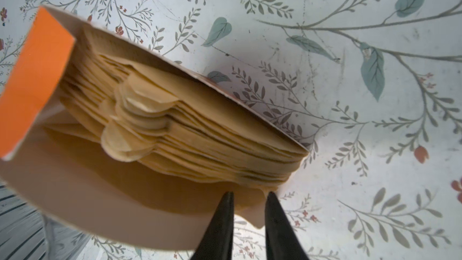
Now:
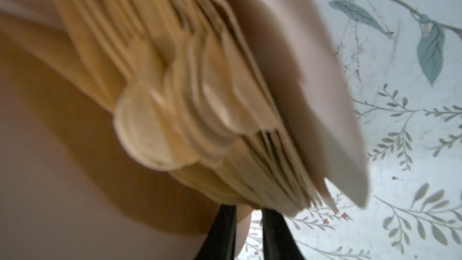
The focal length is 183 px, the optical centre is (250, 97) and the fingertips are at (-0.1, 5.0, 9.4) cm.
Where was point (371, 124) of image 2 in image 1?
[328, 135]
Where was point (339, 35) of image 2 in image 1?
[296, 64]
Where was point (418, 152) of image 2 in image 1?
[372, 159]
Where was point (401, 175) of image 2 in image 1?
[359, 181]
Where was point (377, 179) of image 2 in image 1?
[339, 184]
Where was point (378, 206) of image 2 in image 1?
[341, 209]
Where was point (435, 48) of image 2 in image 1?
[376, 69]
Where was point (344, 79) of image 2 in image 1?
[303, 98]
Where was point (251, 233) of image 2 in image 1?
[236, 233]
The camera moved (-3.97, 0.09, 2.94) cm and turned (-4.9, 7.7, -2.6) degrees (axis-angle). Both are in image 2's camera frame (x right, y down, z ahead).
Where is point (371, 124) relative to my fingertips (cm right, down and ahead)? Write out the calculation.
Same point in image 1: (328, 135)
Lens distortion: small
Corrected for the turn = (328, 135) rotated by (4.9, -7.7, 2.6) degrees = (298, 120)
Disparity in x = 298 - 371 = -73 px
Pixels from centre = 298 - 250 = 48 px
Depth = (focal length × move right - pixels from centre × move ahead) / disparity = (183 × (-3.97) - 48 × 2.94) / (-73) = (-726.51 - 141.12) / (-73) = -867.63 / (-73) = 11.9 cm
Right of the camera ≈ 7.9 cm
Down from the camera ≈ 1.6 cm
From the fingertips = (right, down, depth) - fingertips = (7.9, 1.6, 11.9) - (-0.1, 5.0, 9.4) = (8.0, -3.4, 2.5) cm
Would the fingertips close on that exact spot? no
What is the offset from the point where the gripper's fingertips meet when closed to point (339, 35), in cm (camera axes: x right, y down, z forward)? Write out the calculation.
Same point in image 1: (296, 64)
Lens distortion: small
Corrected for the turn = (296, 64) rotated by (4.9, -7.7, 2.6) degrees = (273, 50)
Disparity in x = 273 - 339 = -66 px
Pixels from centre = 273 - 250 = 23 px
Depth = (focal length × move right - pixels from centre × move ahead) / disparity = (183 × (-3.97) - 23 × 2.94) / (-66) = (-726.51 - 67.62) / (-66) = -794.13 / (-66) = 12.0 cm
Right of the camera ≈ 5.9 cm
Down from the camera ≈ -3.8 cm
From the fingertips = (right, down, depth) - fingertips = (5.9, -3.8, 12.0) - (-0.1, 5.0, 9.4) = (6.0, -8.8, 2.6) cm
Would the fingertips close on that exact spot? no
